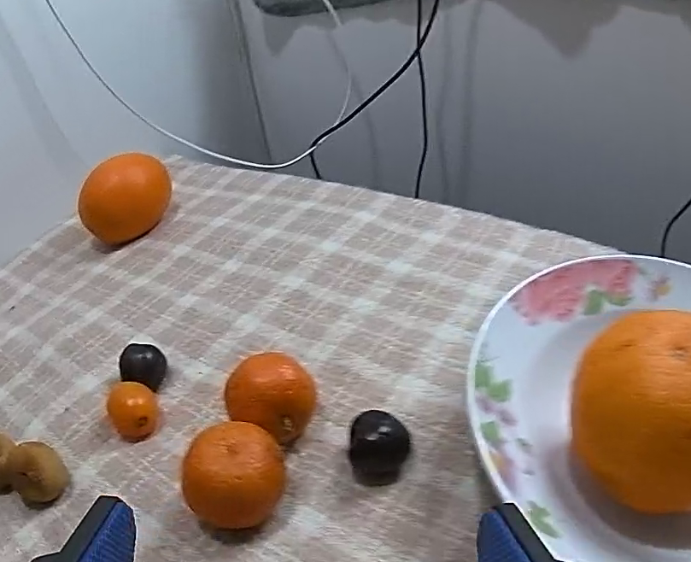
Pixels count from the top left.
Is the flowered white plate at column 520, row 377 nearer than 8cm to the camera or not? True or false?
false

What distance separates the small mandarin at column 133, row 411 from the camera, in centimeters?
21cm

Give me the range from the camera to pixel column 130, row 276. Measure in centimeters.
33cm

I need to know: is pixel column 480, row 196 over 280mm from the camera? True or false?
true

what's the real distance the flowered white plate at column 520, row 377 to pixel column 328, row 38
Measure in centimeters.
43cm

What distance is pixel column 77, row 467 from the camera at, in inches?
8in

